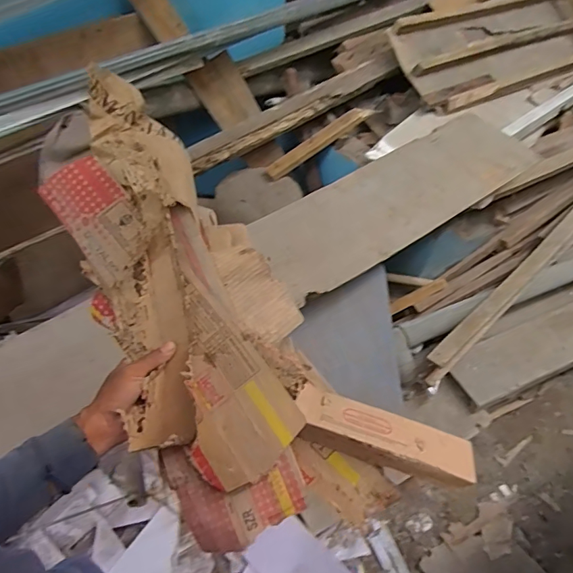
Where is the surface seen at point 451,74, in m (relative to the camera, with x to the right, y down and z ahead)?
(0.718, -0.925, 1.998)

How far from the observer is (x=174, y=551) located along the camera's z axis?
1396 millimetres

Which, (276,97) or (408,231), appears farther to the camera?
(276,97)

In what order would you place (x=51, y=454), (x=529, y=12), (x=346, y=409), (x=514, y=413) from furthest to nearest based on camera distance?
(x=529, y=12) → (x=514, y=413) → (x=346, y=409) → (x=51, y=454)

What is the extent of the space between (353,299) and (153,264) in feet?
2.806

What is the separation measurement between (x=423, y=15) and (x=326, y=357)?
156.8 cm

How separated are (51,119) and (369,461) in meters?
1.201

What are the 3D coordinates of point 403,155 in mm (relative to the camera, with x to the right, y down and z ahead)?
(416, -464, 1626)

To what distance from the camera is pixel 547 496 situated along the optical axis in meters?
1.639

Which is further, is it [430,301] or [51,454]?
[430,301]

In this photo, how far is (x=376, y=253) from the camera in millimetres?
1322

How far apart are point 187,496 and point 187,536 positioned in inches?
39.86

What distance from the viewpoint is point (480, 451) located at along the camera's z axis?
1700 mm

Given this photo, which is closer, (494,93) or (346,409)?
(346,409)

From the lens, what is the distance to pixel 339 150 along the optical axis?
1.985 metres

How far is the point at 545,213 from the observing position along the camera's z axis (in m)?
2.017

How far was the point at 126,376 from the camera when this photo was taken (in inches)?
23.00

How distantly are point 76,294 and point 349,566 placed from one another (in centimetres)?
145.1

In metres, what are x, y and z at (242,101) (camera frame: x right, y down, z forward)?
(-0.174, -0.726, 1.793)

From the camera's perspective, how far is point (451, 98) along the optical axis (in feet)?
6.033

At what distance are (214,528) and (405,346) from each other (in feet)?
4.135

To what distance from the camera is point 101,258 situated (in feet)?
2.116

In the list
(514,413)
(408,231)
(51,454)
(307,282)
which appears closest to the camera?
(51,454)
